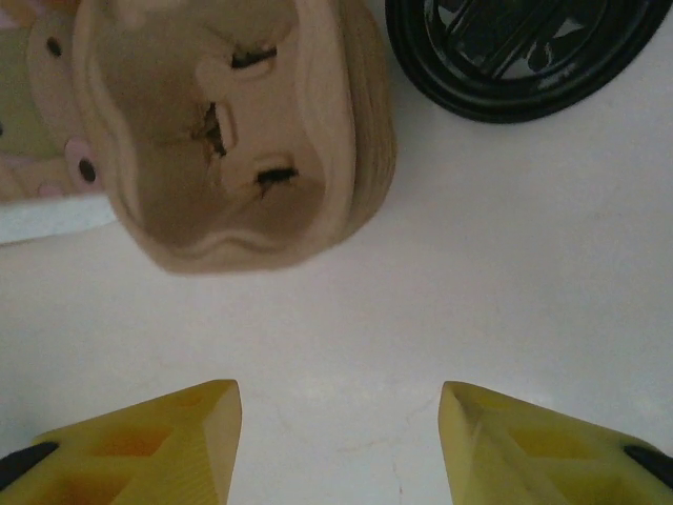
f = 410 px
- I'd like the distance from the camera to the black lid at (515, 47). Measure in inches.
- It's 6.0 in away.
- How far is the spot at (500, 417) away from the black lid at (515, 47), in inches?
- My estimate is 5.4 in.
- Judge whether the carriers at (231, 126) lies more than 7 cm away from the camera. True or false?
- True.
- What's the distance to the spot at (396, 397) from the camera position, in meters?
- That's 0.235 m.
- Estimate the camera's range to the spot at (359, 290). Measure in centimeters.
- About 22.8 cm from the camera.
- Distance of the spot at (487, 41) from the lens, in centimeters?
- I'd say 15.6 cm.
